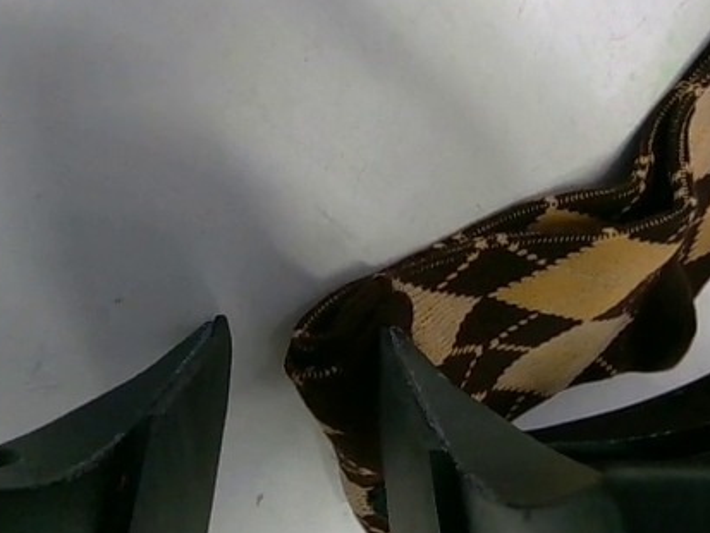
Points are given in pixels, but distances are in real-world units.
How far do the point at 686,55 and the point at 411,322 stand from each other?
4.16 inches

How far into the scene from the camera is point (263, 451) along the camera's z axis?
0.585 feet

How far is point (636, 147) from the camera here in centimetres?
19.4

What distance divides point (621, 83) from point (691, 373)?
15.8cm

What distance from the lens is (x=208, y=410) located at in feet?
0.404

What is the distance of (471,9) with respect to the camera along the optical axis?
0.144m

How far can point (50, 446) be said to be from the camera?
0.257ft

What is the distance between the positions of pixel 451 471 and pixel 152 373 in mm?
57

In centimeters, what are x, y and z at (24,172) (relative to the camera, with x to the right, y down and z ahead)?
(-5.7, -1.6, 11.4)

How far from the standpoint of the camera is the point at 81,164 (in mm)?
119

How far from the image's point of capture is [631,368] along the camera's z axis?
24.2 centimetres

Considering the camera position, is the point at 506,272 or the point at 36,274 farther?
the point at 506,272

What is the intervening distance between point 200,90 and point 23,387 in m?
0.070

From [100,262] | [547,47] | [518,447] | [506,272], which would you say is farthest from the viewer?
[506,272]

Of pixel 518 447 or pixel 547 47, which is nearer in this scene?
pixel 518 447

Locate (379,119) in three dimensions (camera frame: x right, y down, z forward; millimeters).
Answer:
(5, -32, 146)

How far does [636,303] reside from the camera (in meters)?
0.216

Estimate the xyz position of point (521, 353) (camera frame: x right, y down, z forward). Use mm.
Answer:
(50, 26, 203)

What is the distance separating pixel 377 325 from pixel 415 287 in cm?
1.6

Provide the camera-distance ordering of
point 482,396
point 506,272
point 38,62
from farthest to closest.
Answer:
point 482,396 → point 506,272 → point 38,62

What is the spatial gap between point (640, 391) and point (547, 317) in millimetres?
96

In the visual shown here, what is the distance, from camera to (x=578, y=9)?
0.520 ft
